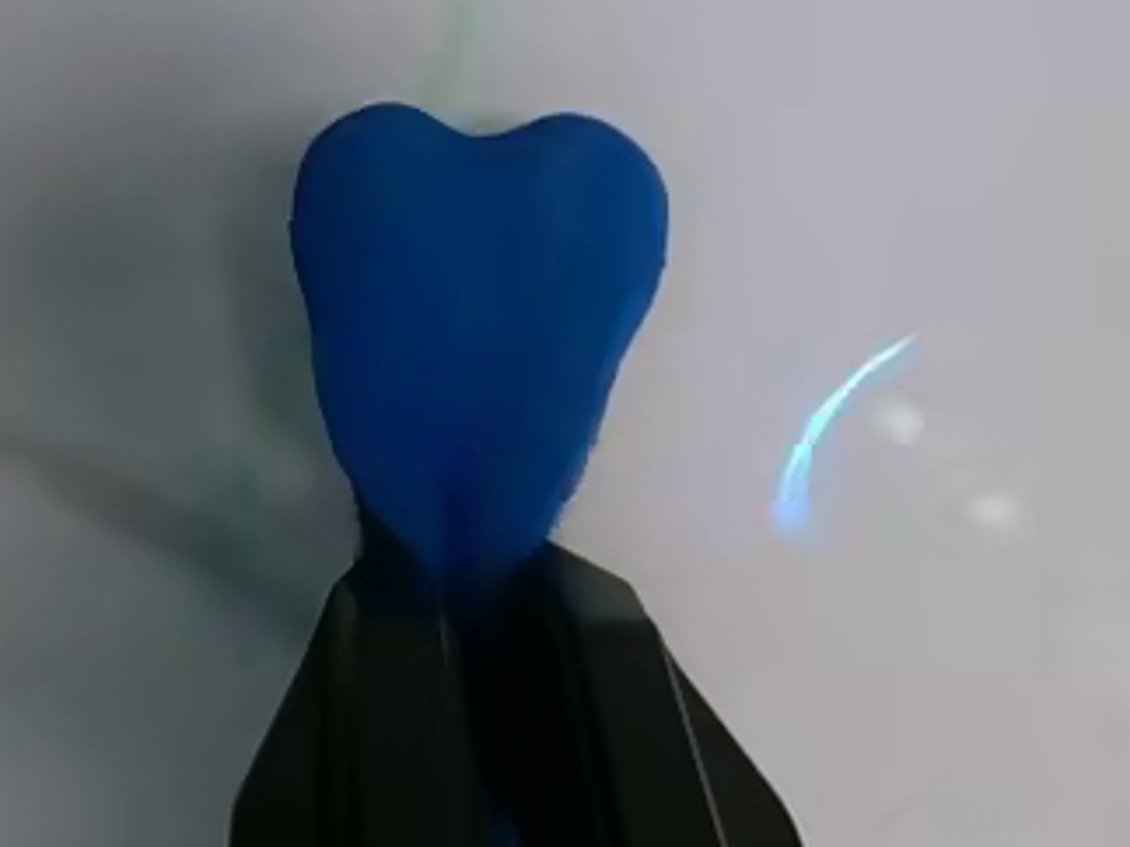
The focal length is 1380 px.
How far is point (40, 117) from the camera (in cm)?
17.5
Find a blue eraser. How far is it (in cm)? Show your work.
Position in the image: (481, 271)
Edge pixels: (456, 600), (484, 139)
Apparent size = √((484 - 456)² + (600 - 139)²) = 462 px
True size ≈ 4.1 cm
Distance from the camera = focal length · true size / apparent size = 1380 · 4.1 / 462 = 12.2 cm
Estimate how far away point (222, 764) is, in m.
0.180
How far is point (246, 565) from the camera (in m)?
0.175
